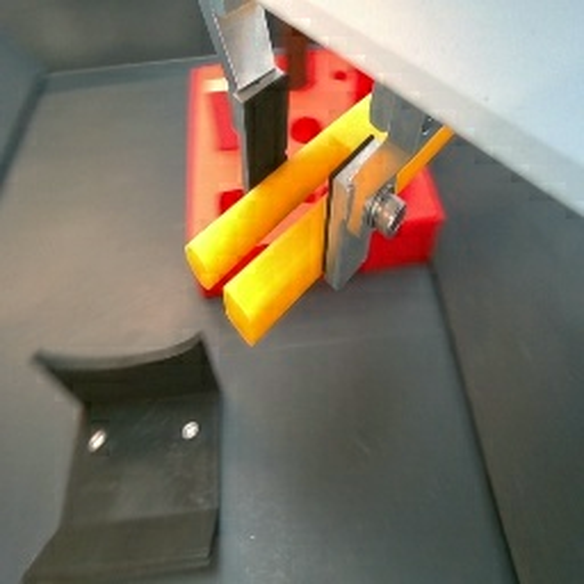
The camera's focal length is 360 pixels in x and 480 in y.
the point at (452, 338) camera range - 32 cm
est. distance the point at (548, 309) to the point at (336, 500) - 19 cm
the point at (329, 261) vs the point at (420, 562) nearer camera - The point at (329, 261)
the point at (277, 457) depth (from camera) - 29 cm
range the point at (452, 338) to the point at (420, 562) - 14 cm
